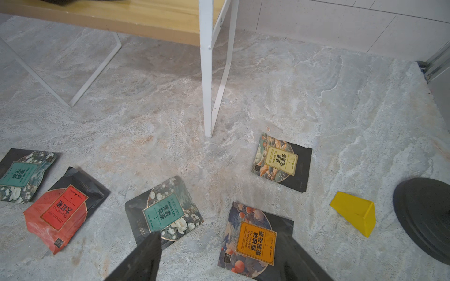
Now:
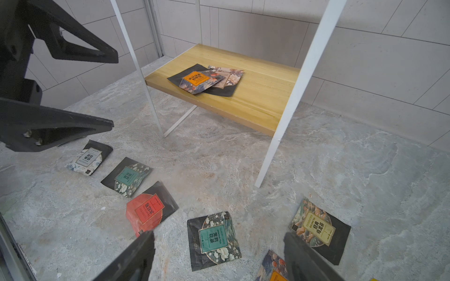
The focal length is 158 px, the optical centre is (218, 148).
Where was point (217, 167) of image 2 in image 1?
[155, 127]
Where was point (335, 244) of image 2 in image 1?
[300, 171]
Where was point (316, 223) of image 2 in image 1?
[278, 156]
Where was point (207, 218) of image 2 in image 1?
[151, 192]
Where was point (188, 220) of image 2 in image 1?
[126, 203]
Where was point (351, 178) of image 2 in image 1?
[305, 100]
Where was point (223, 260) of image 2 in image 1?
[181, 233]
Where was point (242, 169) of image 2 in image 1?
[187, 122]
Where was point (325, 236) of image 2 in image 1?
[289, 166]
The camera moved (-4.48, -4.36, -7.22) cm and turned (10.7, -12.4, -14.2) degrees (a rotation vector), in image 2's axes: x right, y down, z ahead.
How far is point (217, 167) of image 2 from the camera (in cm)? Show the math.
Match in image 1: (155, 127)
Lens distortion: small
With the camera's turn undone = (155, 127) rotated by (-10.7, 12.4, 14.2) degrees = (195, 147)
Disparity in x = 195 - 217 = -22 px
Pixels from centre = 195 - 218 = -23 px
Depth = (focal length × move right - pixels from centre × move ahead) / disparity = (158 × (-4.48) - (-23) × (-7.22)) / (-22) = (-707.84 - 166.06) / (-22) = -873.9 / (-22) = 39.7 cm
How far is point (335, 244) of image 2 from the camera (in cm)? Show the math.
Match in image 1: (300, 171)
Lens distortion: small, but non-square pixels can throw off triangulation
Estimated depth ≈ 28.6 cm
